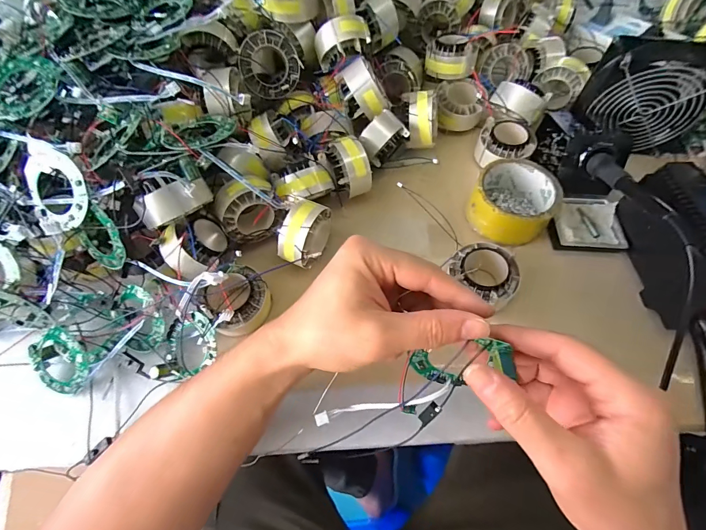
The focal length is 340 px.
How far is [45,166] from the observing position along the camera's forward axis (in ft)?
0.981

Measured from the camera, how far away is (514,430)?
0.182m

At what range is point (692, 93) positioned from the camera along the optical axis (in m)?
0.367

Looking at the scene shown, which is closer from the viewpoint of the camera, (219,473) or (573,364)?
(573,364)

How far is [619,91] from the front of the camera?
0.375 metres

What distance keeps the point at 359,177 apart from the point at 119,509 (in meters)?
0.337

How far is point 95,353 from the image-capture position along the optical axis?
0.323m

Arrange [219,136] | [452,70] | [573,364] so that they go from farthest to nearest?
[452,70], [219,136], [573,364]

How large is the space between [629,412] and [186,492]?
273 mm

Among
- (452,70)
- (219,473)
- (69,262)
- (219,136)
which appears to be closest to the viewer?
(219,473)

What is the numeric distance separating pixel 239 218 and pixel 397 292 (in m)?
0.191

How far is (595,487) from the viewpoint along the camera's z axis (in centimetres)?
16.9

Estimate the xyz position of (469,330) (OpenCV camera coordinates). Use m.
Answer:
(0.068, 0.039, 0.202)

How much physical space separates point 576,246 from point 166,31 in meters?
0.472

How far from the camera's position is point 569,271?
0.363 m

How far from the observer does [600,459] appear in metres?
0.171

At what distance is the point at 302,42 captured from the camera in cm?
41.1

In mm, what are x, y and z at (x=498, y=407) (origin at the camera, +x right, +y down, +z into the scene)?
(79, 77, 187)

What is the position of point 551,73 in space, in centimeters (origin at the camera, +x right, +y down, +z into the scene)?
(25.7, -24.8, 44.6)

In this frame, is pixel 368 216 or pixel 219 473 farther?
pixel 368 216

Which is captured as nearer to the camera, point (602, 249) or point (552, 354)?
point (552, 354)

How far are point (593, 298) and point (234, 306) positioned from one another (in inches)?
14.09

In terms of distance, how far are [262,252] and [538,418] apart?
0.983 ft
